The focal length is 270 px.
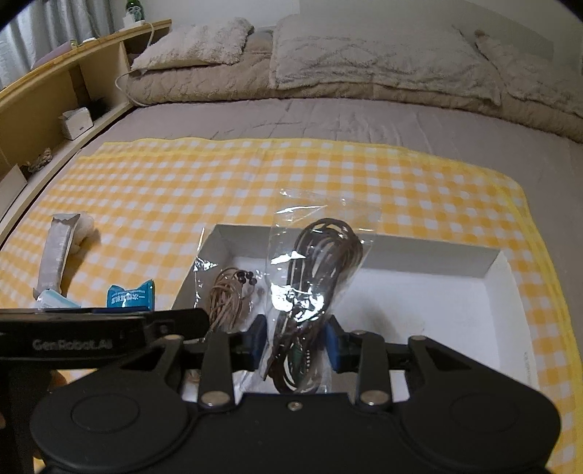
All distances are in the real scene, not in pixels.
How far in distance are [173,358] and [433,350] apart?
82 mm

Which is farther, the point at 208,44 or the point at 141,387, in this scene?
the point at 208,44

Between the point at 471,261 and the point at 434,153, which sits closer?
the point at 471,261

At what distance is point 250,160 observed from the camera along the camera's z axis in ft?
1.466

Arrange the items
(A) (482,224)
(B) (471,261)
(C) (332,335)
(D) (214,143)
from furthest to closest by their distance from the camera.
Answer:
(D) (214,143), (A) (482,224), (B) (471,261), (C) (332,335)

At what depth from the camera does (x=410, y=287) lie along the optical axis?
267 millimetres

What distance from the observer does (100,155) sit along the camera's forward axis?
51.1 cm

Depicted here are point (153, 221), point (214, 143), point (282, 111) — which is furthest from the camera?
point (282, 111)

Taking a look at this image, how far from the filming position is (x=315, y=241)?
0.143 metres

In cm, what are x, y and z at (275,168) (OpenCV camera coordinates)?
(-3.7, -13.9, 42.8)

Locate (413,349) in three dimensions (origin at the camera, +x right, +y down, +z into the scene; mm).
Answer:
(37, 31, 78)

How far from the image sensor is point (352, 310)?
25.6 cm

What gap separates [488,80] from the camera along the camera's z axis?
1.766 feet

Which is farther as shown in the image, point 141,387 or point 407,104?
point 407,104

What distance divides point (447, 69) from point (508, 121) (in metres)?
0.258

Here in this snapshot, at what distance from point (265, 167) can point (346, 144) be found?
155 mm

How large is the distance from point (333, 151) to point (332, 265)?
36.4 centimetres

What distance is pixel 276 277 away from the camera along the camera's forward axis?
0.140 meters

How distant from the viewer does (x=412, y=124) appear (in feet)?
1.732

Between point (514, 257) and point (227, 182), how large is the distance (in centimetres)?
44.3

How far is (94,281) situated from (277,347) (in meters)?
0.319

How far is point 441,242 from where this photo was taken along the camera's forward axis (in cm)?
24.6

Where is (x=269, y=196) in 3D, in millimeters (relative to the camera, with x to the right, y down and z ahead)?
(-40, -81, 383)
